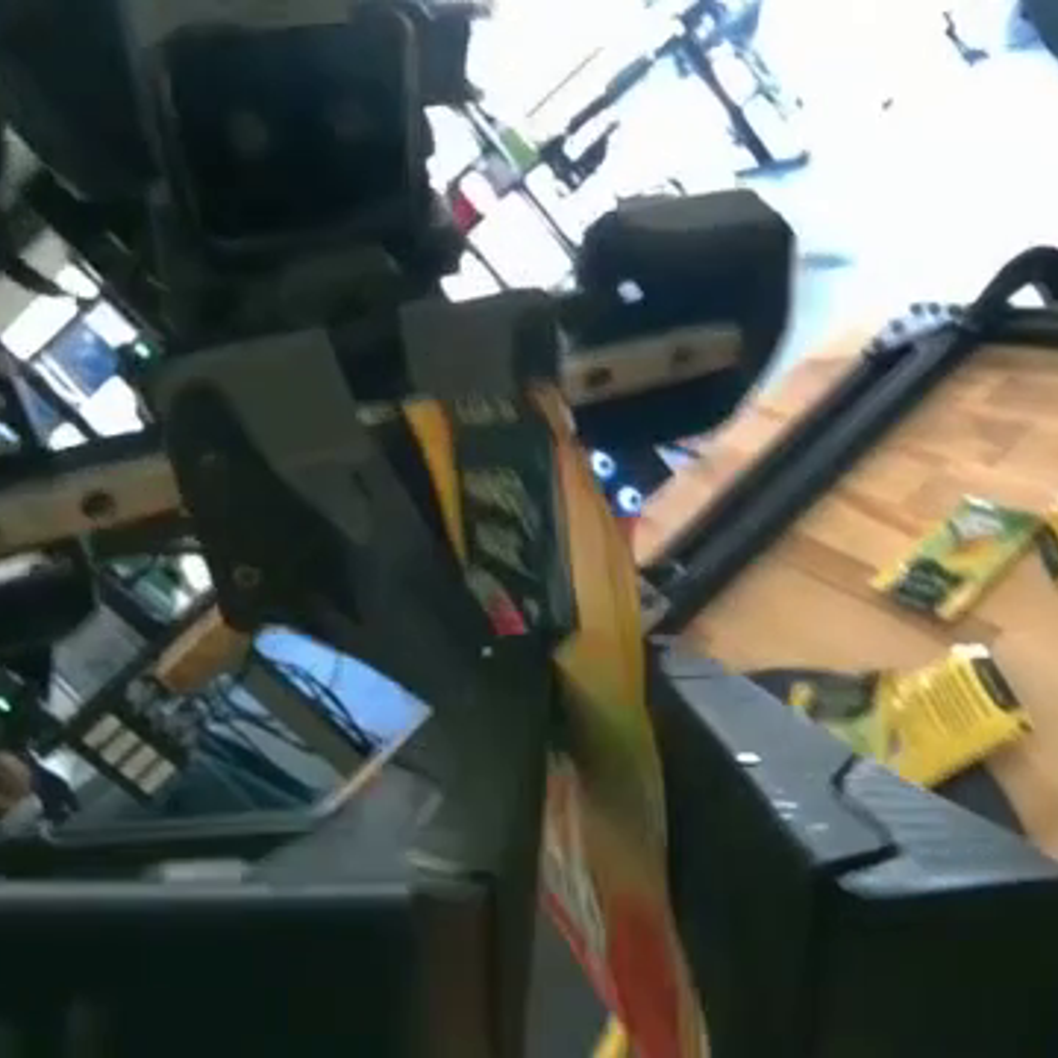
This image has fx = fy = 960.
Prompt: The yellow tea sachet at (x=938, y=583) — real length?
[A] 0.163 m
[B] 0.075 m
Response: B

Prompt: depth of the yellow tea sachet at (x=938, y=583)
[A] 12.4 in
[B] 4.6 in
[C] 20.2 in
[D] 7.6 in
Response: C

